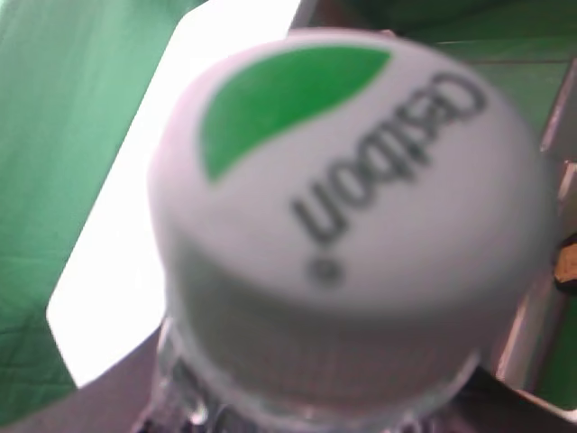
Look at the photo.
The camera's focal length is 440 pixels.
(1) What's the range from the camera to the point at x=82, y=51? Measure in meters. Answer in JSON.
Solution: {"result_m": 0.487}
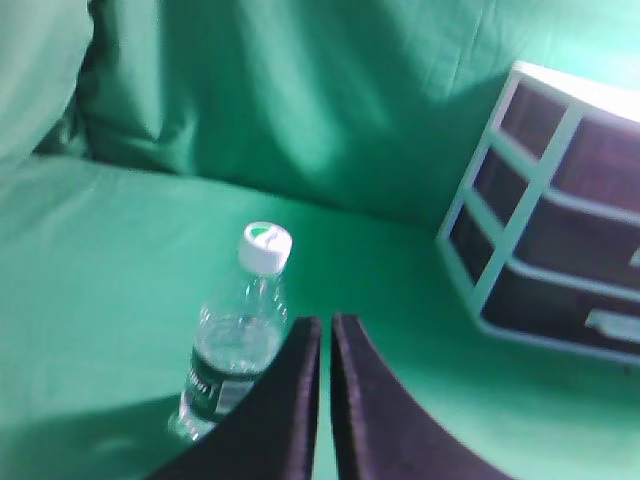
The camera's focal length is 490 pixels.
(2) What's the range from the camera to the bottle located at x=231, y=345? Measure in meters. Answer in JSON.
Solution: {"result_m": 0.332}
